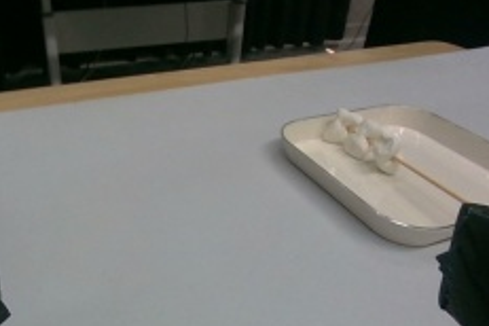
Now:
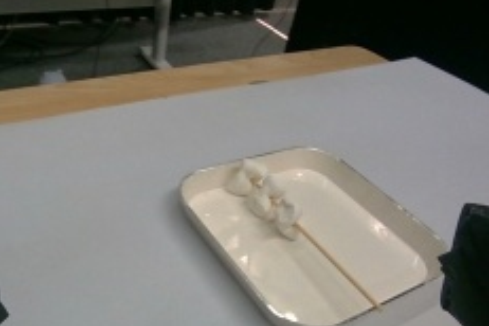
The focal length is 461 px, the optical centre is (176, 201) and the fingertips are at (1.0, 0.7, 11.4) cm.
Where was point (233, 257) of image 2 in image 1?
[340, 180]
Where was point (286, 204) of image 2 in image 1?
[385, 138]
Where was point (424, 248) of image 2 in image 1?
out of view
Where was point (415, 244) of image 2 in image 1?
out of view
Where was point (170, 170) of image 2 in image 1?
[268, 126]
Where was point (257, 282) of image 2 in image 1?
[362, 203]
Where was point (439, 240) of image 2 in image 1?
out of view
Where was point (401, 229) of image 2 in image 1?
out of view
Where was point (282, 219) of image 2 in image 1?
[382, 151]
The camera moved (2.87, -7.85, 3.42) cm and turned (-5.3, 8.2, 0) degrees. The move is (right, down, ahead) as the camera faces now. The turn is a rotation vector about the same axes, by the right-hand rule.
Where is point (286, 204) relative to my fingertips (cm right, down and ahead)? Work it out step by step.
Same point in image 1: (385, 138)
Lens distortion: small
With the camera's turn undone = (385, 138) rotated by (5.3, -8.2, 0) degrees = (313, 98)
Shift in y = 98 - 204 = -106 px
Pixels from centre = 98 - 201 = -103 px
Depth = (focal length * move down - pixels from centre * move ahead) / shift = (461 * (-7.85) - (-103) * 3.42) / (-106) = (-3618.85 - (-352.26)) / (-106) = -3266.59 / (-106) = 30.8 cm
Right of the camera = (x - centre x) * depth / focal length = (286 - 176) * 30.8 / 461 = 7.3 cm
Down from the camera = (y - centre y) * depth / focal length = (204 - 201) * 30.8 / 461 = 0.2 cm
From the fingertips = (right, down, depth) - fingertips = (7.3, 0.2, 30.8) - (1.0, 0.7, 11.4) = (6.3, -0.5, 19.4) cm
Is that point where the fingertips would close? no
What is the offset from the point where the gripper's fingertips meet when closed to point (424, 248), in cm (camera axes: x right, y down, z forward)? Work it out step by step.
Same point in image 1: out of view, so can't triangulate
Depth by eye ≈ 31.9 cm
Right of the camera = (x - centre x) * depth / focal length = (424 - 176) * 31.9 / 461 = 17.2 cm
Down from the camera = (y - centre y) * depth / focal length = (248 - 201) * 31.9 / 461 = 3.3 cm
From the fingertips = (right, down, depth) - fingertips = (17.2, 3.3, 31.9) - (1.0, 0.7, 11.4) = (16.2, 2.6, 20.5) cm
Is that point where the fingertips would close? no
